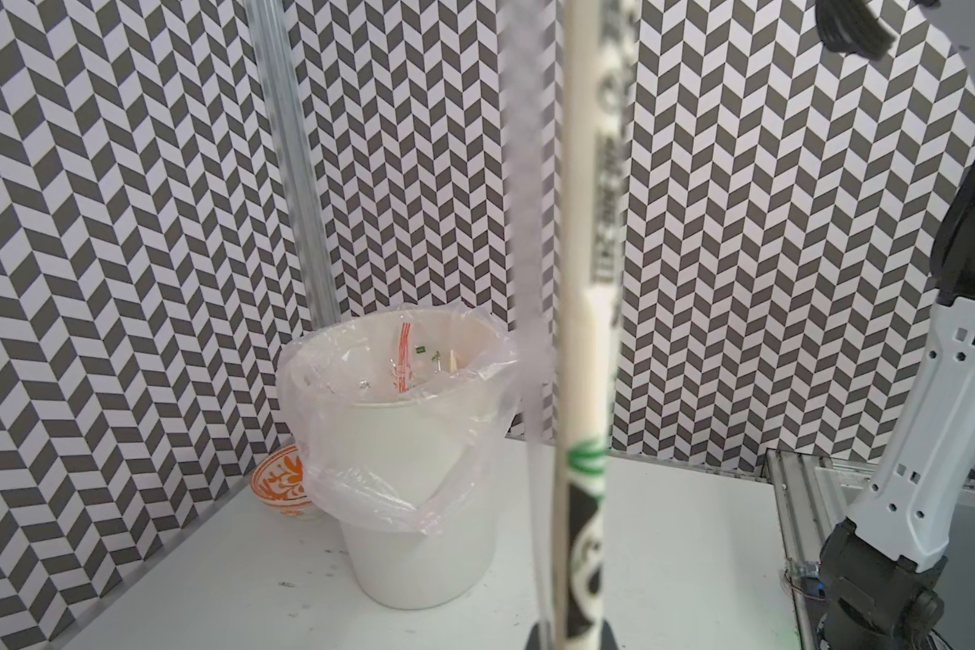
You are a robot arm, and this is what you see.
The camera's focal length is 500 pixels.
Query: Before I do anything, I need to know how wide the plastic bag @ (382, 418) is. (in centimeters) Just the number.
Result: 18.5
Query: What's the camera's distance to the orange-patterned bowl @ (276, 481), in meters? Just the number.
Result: 0.604
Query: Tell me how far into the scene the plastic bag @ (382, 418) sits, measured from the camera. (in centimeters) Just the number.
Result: 39.5
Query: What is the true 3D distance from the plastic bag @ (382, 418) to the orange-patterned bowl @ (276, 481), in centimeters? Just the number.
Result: 30.1
